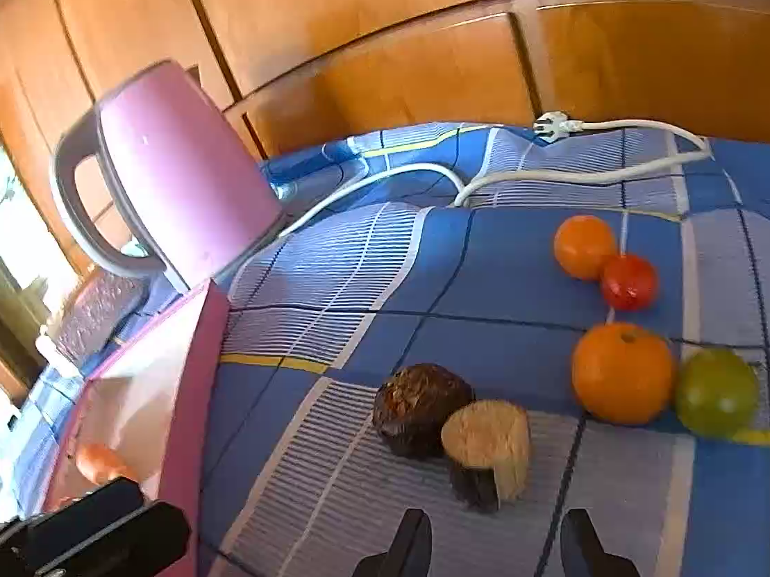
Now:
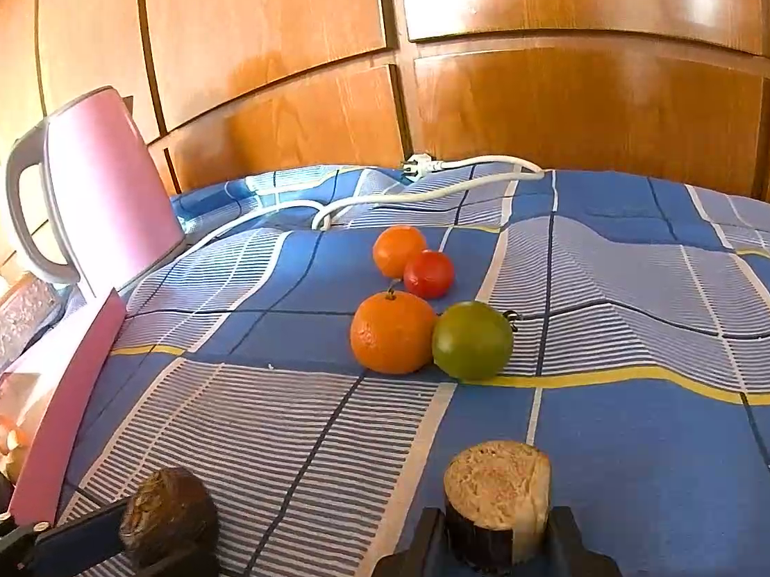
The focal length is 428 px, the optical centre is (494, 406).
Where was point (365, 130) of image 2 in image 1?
[485, 85]
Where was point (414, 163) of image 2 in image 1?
[548, 122]
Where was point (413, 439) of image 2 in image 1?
[664, 512]
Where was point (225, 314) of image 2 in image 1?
[368, 316]
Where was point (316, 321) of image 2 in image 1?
[498, 334]
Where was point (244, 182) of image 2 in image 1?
[345, 144]
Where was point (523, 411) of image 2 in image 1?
[767, 478]
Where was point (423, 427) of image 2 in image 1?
[673, 497]
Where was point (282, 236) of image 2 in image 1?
[421, 214]
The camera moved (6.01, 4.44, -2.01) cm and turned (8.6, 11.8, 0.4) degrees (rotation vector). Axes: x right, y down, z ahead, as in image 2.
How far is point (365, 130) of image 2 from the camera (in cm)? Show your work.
Same point in image 1: (485, 85)
Lens distortion: too large to triangulate
Depth by eye ≈ 38.7 cm
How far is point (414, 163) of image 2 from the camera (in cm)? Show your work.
Same point in image 1: (548, 122)
Lens distortion: too large to triangulate
Depth by eye ≈ 39.7 cm
